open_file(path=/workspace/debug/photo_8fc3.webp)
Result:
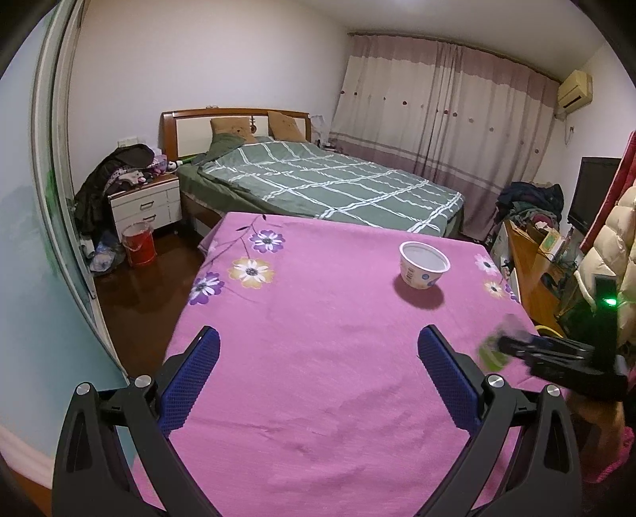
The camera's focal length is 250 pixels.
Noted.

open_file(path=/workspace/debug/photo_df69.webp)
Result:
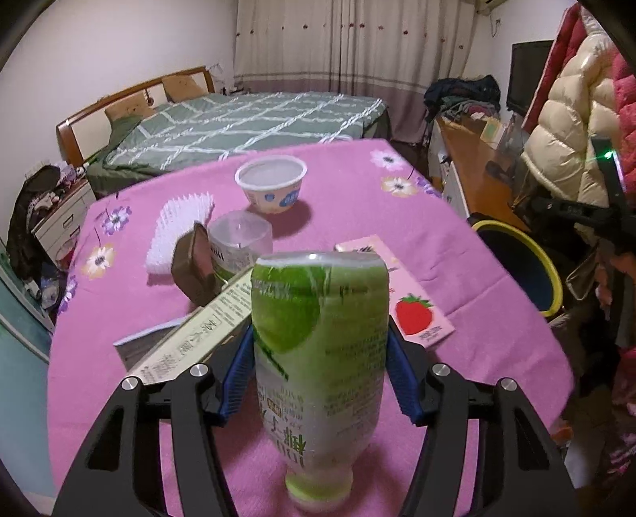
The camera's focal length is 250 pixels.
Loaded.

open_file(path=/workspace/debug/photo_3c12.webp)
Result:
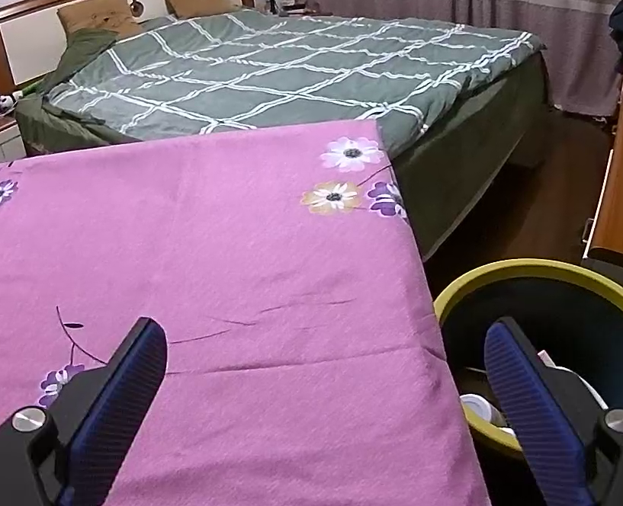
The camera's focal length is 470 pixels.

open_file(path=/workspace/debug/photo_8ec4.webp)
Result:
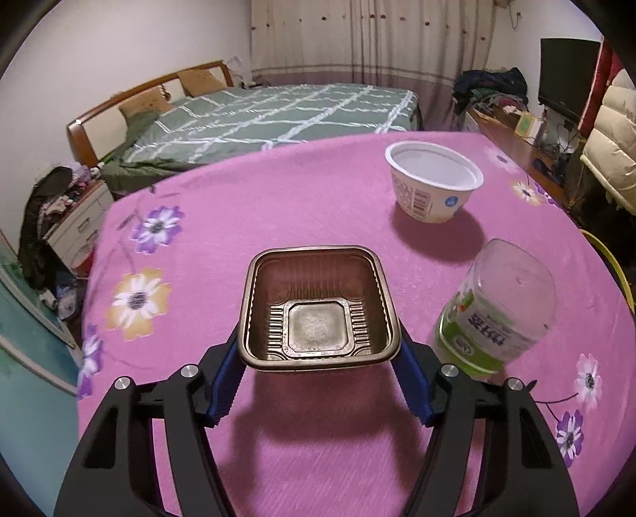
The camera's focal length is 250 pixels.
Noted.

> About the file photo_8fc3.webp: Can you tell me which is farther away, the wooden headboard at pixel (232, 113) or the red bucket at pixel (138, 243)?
wooden headboard
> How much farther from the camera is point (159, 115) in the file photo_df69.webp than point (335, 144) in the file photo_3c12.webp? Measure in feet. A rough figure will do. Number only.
3
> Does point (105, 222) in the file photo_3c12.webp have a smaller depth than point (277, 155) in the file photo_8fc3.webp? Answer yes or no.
yes
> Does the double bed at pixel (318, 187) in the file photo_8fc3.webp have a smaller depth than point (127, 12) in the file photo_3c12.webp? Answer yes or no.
yes
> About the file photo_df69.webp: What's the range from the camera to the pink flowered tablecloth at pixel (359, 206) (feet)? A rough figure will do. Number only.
1
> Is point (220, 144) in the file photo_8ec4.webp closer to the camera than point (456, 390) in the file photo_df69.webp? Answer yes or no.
no
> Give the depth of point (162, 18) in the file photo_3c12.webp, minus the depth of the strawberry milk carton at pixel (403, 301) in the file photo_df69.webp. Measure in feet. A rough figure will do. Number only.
7
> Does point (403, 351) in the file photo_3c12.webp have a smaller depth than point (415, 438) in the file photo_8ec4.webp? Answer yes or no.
no
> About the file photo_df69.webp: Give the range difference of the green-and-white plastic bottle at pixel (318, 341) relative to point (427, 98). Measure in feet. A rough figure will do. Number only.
-6
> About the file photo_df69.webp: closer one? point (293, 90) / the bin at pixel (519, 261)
bin at pixel (519, 261)
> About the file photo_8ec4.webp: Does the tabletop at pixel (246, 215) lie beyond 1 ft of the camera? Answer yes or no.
no
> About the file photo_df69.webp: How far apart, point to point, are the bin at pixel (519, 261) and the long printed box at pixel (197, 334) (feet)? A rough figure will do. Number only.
2
